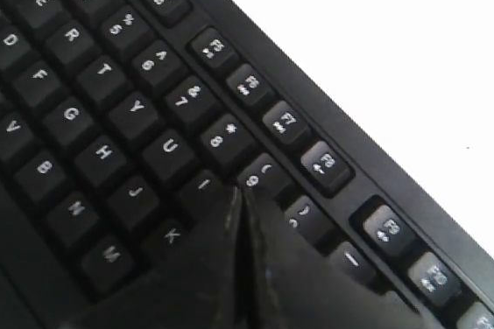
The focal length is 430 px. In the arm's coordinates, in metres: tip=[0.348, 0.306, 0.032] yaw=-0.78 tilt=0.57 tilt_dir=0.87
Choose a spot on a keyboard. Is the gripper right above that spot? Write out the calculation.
Keyboard: pixel (119, 96)
Spot straight below the gripper: (243, 234)
Error right in the picture ≈ -0.046 m
Error up in the picture ≈ 0.048 m
Picture right, in the arm's axes = (cos(yaw), sin(yaw)) = (cos(-0.78), sin(-0.78)) = (0.711, -0.703)
Picture up, in the arm's axes = (-sin(yaw), cos(yaw)) = (0.703, 0.711)
Move = error right · picture right + error up · picture up = -0.046 · (0.711, -0.703) + 0.048 · (0.703, 0.711) = (0.001, 0.066) m
New position = tip + move = (0.348, 0.306) + (0.001, 0.066) = (0.349, 0.372) m
Length of the move = √(0.001² + 0.066²) = 0.066 m
Lined up (within 0.02 m)? 0.066 ≥ 0.02, so no
